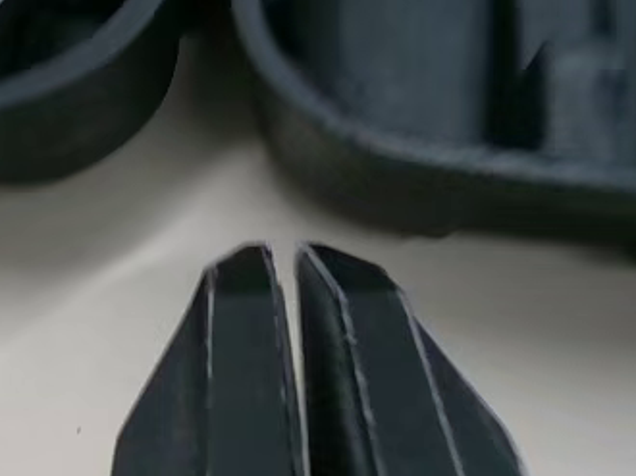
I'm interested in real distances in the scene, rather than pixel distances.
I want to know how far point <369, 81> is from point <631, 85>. approx 0.044 m
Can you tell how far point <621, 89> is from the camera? Close to 0.132 m.
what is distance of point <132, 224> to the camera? Approximately 0.132 m.
